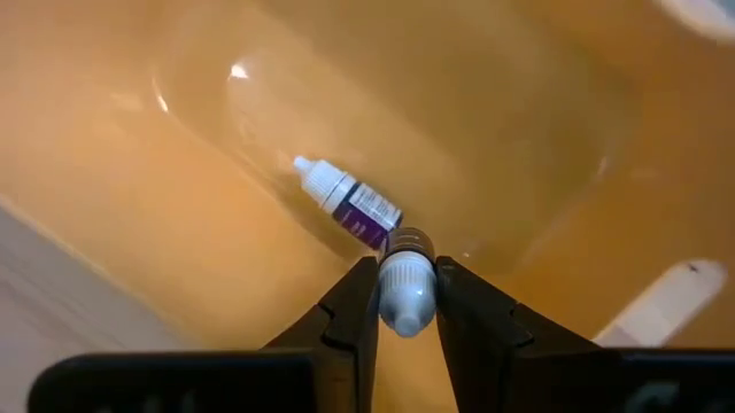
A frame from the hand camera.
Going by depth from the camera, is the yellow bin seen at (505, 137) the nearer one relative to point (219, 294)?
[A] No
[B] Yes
[B]

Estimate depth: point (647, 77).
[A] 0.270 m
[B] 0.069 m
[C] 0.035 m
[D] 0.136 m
[D]

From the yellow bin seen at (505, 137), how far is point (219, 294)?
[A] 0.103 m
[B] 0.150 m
[B]

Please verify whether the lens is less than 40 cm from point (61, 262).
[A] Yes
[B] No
[A]

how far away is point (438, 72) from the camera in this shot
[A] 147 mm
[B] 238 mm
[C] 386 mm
[A]

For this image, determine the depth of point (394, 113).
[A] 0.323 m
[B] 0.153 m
[B]

